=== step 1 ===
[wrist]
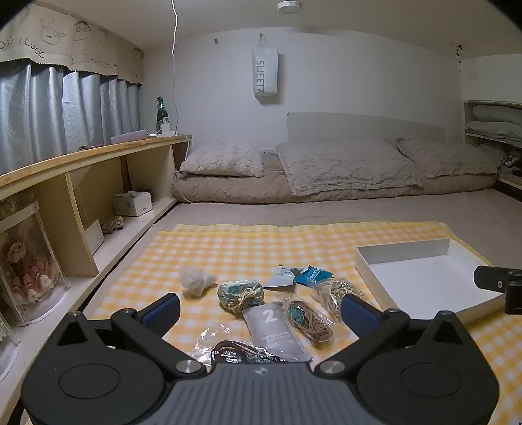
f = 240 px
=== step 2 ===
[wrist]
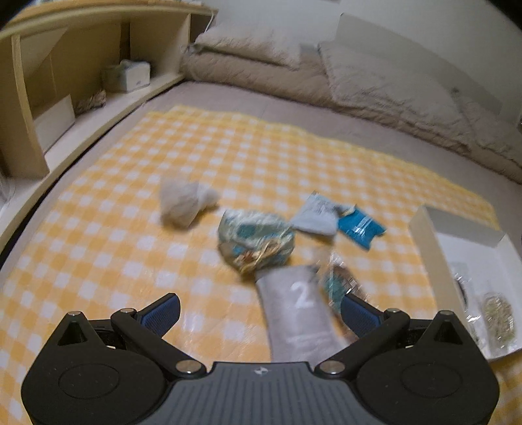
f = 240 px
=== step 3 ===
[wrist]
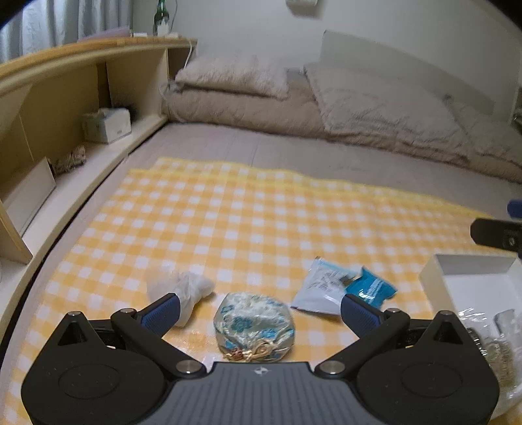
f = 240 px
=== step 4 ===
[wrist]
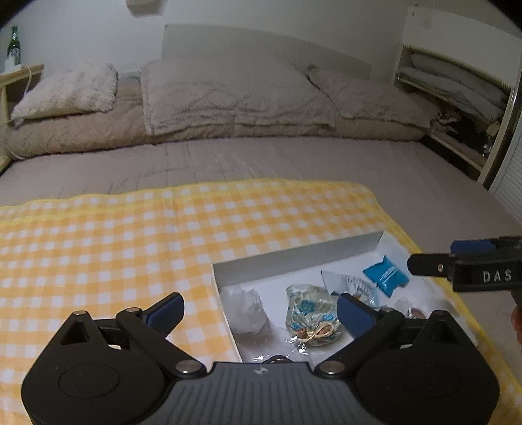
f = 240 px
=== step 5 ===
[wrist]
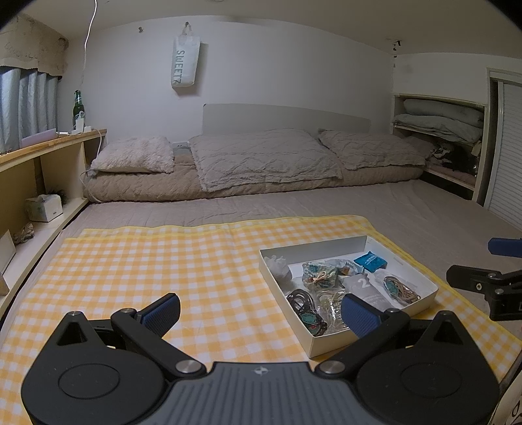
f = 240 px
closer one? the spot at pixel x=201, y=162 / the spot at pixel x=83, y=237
the spot at pixel x=83, y=237

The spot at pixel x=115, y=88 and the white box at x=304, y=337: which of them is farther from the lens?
the spot at pixel x=115, y=88

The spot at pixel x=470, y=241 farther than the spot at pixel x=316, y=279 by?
21.1 cm

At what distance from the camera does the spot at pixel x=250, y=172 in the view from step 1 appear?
110.2 cm

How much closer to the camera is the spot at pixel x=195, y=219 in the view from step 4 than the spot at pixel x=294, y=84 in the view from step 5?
84.5 cm

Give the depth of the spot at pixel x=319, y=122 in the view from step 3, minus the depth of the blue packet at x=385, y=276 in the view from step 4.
35.1 cm

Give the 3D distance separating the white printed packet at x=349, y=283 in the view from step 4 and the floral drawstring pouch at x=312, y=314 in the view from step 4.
9.8 cm

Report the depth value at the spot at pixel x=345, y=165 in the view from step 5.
122.2 cm

